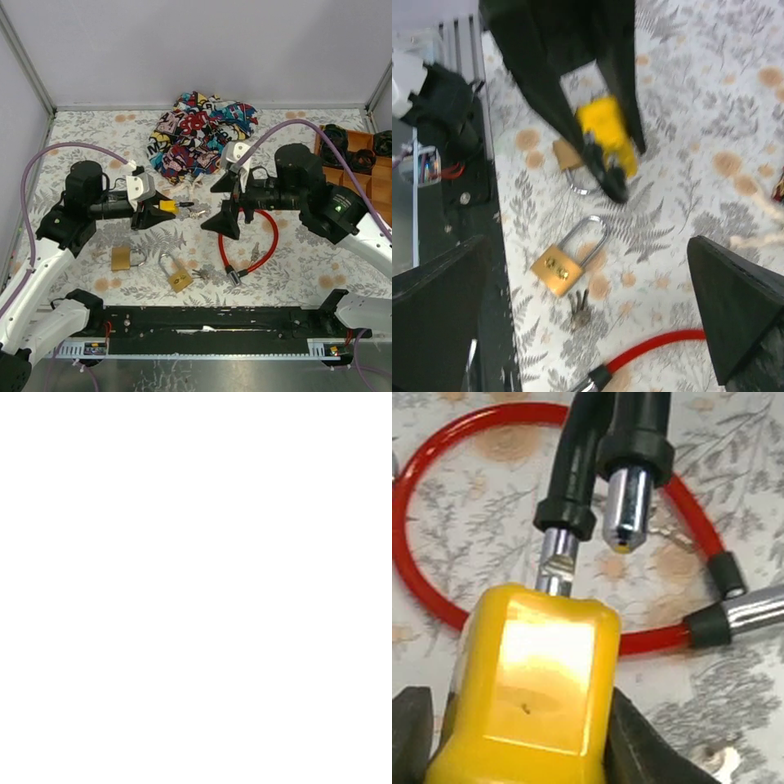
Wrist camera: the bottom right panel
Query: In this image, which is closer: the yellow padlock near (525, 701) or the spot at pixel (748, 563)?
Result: The yellow padlock near (525, 701), it seems.
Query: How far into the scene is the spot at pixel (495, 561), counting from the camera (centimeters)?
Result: The depth is 44.7 centimeters.
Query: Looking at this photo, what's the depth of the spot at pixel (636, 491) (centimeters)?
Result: The spot at pixel (636, 491) sits about 11.2 centimeters away.
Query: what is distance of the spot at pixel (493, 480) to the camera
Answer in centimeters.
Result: 47.4 centimeters.
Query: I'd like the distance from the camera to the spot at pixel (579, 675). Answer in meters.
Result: About 0.111 meters.
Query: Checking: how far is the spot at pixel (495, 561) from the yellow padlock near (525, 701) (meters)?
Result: ~0.344 meters
